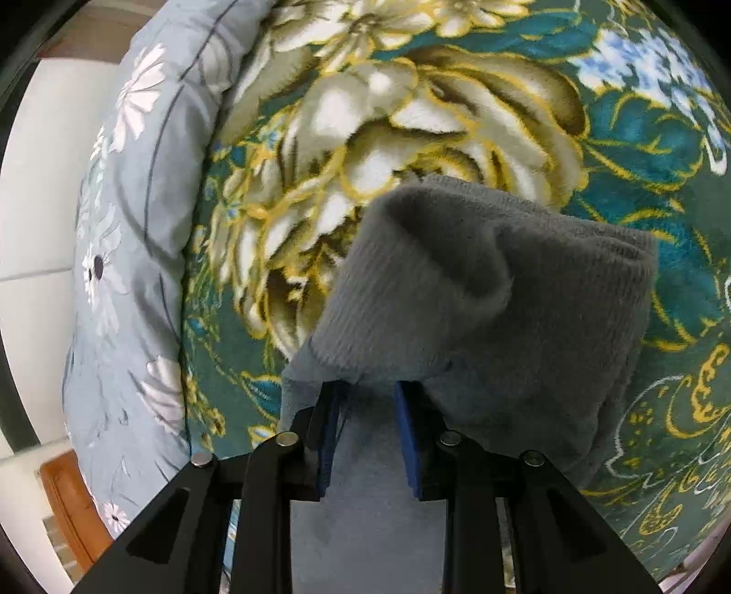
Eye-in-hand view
Of the pair point [193, 161] and point [290, 85], the one farther out is point [193, 161].
In this image, the depth of point [458, 421] is roughly 98 millimeters.
From the lens, point [299, 367] is about 112 millimeters away.
The distance of point [299, 367] from point [303, 127] is about 123 millimeters.
Point [303, 127] appears at a camera distance of 124 millimeters.
